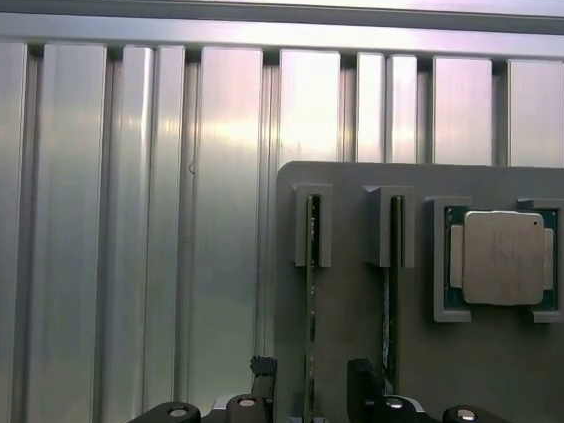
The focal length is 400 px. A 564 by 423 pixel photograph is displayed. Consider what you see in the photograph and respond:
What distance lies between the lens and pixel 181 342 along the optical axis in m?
0.195

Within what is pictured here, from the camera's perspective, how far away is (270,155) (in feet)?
0.664

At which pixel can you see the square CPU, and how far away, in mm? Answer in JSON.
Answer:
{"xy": [500, 258], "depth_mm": 176}

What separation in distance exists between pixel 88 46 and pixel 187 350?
0.162m

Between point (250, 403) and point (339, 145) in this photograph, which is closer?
point (250, 403)

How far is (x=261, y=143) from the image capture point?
0.664 feet

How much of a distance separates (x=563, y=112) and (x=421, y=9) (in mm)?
92

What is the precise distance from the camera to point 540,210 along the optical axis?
182mm

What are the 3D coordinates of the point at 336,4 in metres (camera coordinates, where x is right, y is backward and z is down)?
(0.028, -0.206, -0.107)

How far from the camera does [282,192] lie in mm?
194

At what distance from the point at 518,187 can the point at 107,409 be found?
232 millimetres

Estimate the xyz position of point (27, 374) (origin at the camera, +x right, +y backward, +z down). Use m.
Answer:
(-0.126, -0.194, 0.081)

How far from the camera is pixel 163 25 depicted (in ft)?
0.673

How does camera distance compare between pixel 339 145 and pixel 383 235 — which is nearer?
pixel 383 235

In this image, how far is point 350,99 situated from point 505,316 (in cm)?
13.4

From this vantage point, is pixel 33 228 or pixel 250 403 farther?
pixel 33 228

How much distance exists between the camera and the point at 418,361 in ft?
0.608

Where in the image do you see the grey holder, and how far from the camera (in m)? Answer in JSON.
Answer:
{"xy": [473, 378], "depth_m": 0.185}

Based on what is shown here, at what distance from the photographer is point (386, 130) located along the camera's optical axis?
0.666ft

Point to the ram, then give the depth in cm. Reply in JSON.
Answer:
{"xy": [311, 299], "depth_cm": 17.3}
